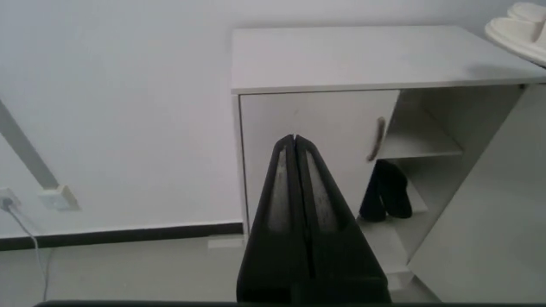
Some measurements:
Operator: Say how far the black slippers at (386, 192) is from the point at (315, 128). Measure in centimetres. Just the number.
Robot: 42.6
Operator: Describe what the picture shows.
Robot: A black gripper points toward a white cabinet against a pale wall, with one side of the cabinet open to show its shelves and a dark pair of items inside.
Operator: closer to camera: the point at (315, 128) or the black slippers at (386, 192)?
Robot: point at (315, 128)
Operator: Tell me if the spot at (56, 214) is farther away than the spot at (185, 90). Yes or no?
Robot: Yes
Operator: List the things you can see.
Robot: A white cabinet with shelves, a dark pair of objects that look like slippers, a white object on top, a wall with a socket and cable, the floor and a black gripper.
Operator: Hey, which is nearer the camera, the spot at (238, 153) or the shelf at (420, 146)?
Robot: spot at (238, 153)
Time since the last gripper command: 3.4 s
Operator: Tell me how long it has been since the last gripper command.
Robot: 3.4 s
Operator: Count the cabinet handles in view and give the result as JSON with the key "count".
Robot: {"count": 1}
